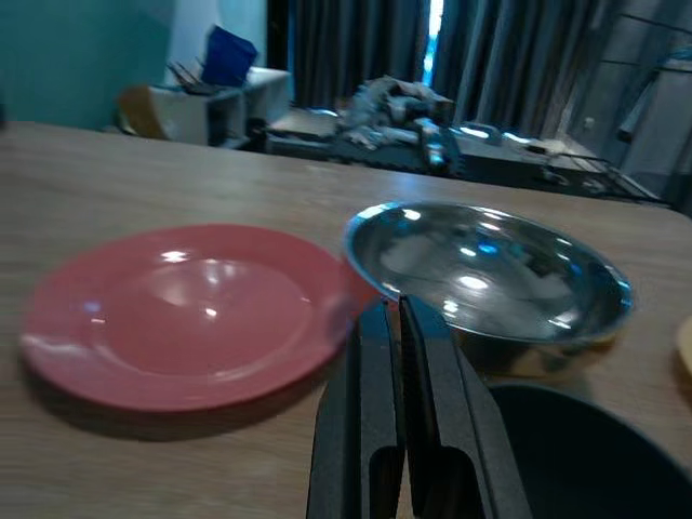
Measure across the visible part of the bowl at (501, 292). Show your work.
True size ~ 15.4 cm
Opposite edges: (347, 224), (611, 342)
Apparent size = sqrt((611 - 347)**2 + (342 - 224)**2) = 289 px
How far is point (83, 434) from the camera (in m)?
0.207
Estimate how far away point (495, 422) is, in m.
0.072
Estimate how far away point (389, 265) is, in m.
0.283
